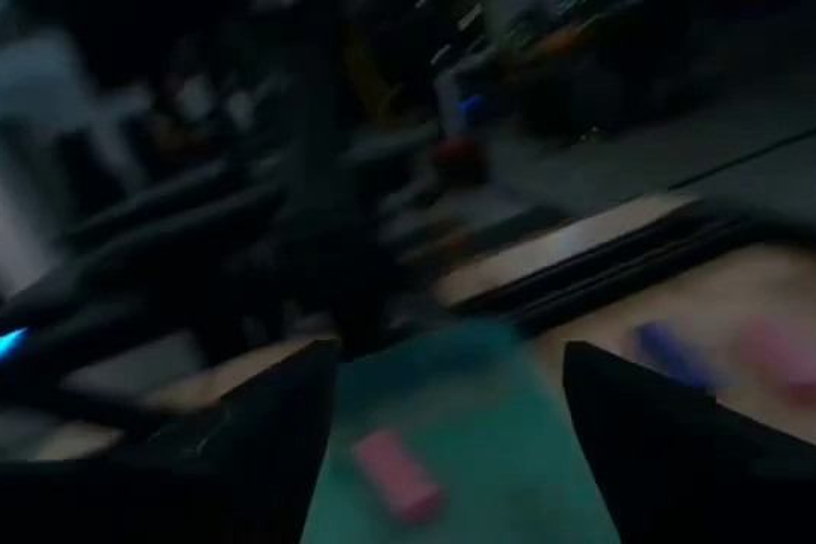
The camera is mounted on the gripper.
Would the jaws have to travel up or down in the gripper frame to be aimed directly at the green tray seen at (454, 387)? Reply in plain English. To aim directly at the green tray seen at (454, 387), the end effector must shift, in its own frame, down.
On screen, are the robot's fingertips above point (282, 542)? Yes.
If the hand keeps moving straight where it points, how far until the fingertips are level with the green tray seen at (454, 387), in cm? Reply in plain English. Measured along the approach axis, the fingertips are short of the green tray seen at (454, 387) by 22.4 centimetres.
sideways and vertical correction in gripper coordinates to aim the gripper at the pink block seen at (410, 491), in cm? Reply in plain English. To line the gripper up with the pink block seen at (410, 491) in its own frame, it should move 0.8 centimetres to the left and 16.5 centimetres down.
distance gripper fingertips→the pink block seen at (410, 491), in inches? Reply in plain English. The separation between the fingertips and the pink block seen at (410, 491) measures 8.3 inches.
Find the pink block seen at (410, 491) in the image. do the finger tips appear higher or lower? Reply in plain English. In the image, the finger tips appear higher than the pink block seen at (410, 491).
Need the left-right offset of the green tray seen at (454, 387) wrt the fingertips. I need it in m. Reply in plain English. Measured left/right from the fingertips, the green tray seen at (454, 387) sits 0.025 metres to the right.
